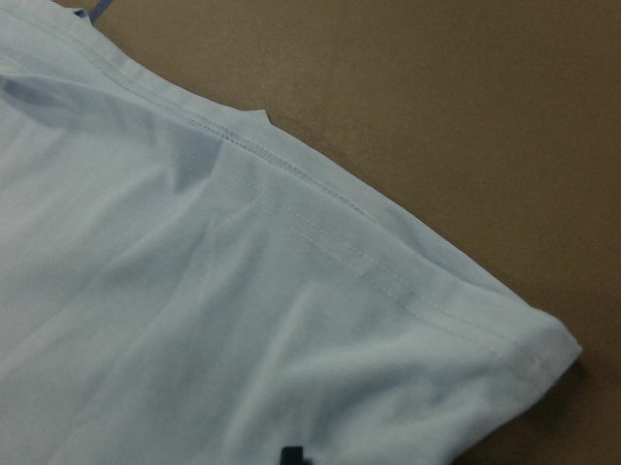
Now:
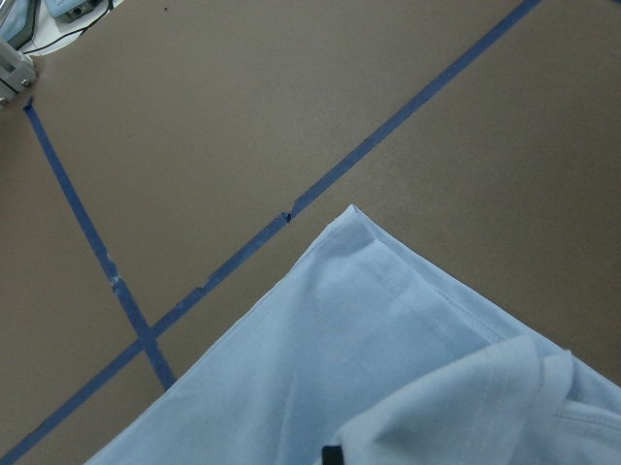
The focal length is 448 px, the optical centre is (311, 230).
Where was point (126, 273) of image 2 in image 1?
out of view
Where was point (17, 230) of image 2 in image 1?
out of view
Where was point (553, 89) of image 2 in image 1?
out of view
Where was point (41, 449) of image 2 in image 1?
out of view
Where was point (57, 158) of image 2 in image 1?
out of view
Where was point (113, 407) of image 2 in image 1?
out of view
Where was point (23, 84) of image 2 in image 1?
out of view
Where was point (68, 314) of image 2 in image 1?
out of view
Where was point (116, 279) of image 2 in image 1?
out of view
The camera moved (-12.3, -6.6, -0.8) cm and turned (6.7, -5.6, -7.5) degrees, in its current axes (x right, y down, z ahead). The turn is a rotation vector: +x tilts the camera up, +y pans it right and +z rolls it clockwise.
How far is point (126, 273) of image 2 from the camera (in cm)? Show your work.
Match in image 1: out of view, so can't triangulate
Depth by eye ≈ 33.7 cm
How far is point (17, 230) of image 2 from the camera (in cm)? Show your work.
Match in image 1: out of view, so can't triangulate
Depth by eye ≈ 40.6 cm
